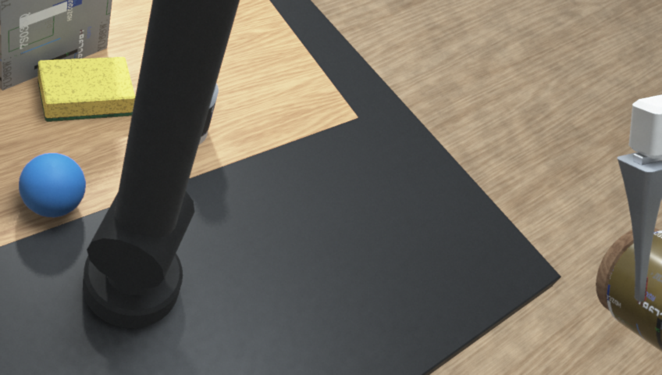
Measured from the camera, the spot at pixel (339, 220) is 104.3 centimeters away.
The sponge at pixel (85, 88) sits 100.8 centimeters from the camera.
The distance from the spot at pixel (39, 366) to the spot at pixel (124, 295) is 10.2 centimeters.
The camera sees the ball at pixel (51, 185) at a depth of 89.3 centimeters.
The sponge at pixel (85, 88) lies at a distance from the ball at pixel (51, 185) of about 15.9 centimeters.
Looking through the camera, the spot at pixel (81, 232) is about 94.1 centimeters away.
